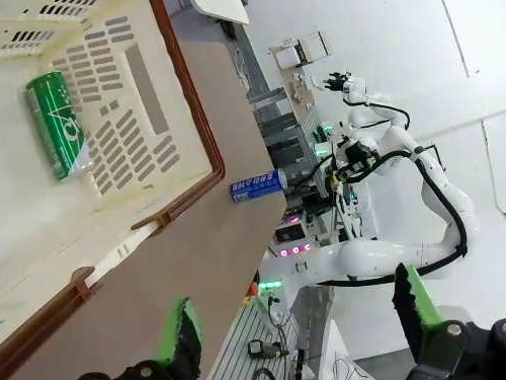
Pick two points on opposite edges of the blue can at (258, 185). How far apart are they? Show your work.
Physical size ~ 13.6 cm
Edge pixels: (231, 193), (285, 178)
Size in the image = sqrt((285 - 231)**2 + (193 - 178)**2) = 56 px
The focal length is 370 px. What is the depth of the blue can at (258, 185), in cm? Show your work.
Distance = focal length * physical size / size in the image = 370 * 13.6 / 56 = 89.9 cm
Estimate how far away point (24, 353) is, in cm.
13.4
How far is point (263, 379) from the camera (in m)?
1.003
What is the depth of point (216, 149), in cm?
39.6
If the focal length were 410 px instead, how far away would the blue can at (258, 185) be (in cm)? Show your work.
Distance = focal length * physical size / size in the image = 410 * 13.6 / 56 = 99.6 cm
